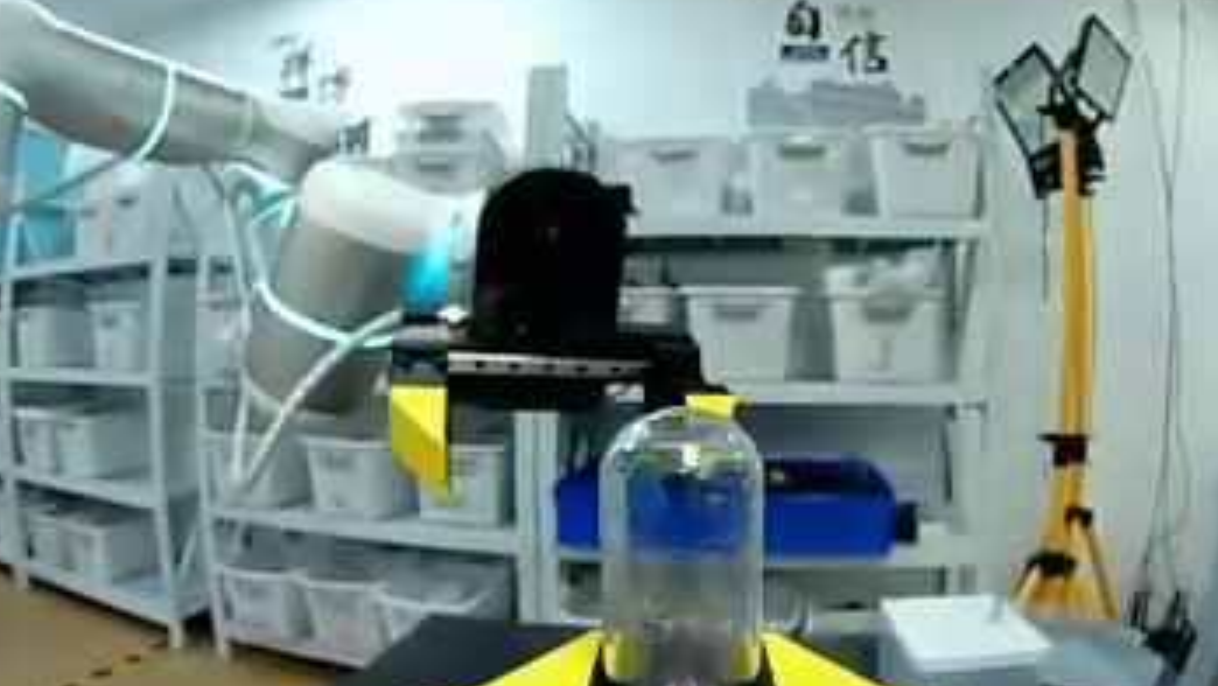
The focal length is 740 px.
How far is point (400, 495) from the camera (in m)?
2.08
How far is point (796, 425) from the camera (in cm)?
234.0
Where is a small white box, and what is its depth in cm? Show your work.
Position in the image: (736, 323)
Edge pixels: (740, 285), (740, 379)
Apparent size = 379 − 285 = 94 px
True size ≈ 23.7 cm
Depth = focal length × true size / apparent size = 740 × 23.7 / 94 = 186.6 cm
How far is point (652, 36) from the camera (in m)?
2.38
